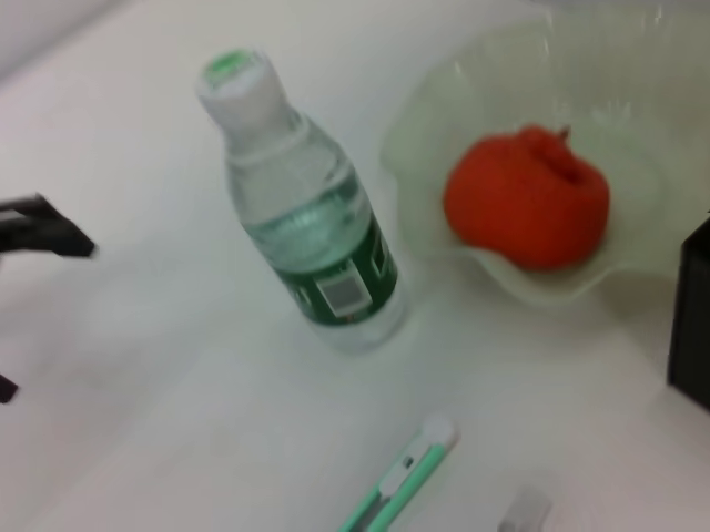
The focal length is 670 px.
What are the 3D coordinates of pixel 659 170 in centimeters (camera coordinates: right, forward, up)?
(17.1, 39.2, 5.6)

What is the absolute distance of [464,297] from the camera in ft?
1.243

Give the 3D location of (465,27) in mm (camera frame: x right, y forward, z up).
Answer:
(81, 531, 189)

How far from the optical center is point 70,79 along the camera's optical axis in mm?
655

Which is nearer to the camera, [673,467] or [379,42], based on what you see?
[673,467]

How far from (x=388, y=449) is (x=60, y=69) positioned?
543 mm

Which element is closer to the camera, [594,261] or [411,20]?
[594,261]

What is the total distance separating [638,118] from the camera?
413 millimetres

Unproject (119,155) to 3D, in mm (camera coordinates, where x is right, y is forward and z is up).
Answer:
(-200, 556, 92)

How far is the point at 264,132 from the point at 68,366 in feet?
0.813

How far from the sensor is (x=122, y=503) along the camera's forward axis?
36.0 centimetres

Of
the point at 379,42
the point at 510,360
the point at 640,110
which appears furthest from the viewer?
the point at 379,42

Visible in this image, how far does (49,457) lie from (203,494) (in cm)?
10.9

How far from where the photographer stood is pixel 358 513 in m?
0.316

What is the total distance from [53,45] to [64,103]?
116 mm

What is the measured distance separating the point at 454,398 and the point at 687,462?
0.107 metres

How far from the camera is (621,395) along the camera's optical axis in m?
0.321

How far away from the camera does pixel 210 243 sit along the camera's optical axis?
0.463 meters

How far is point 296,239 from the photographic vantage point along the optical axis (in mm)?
302

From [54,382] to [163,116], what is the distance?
0.250 m

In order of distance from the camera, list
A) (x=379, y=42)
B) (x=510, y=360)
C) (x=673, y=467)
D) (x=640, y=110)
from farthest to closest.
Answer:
1. (x=379, y=42)
2. (x=640, y=110)
3. (x=510, y=360)
4. (x=673, y=467)

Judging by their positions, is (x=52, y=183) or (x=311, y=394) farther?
(x=52, y=183)

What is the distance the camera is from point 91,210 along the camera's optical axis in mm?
523
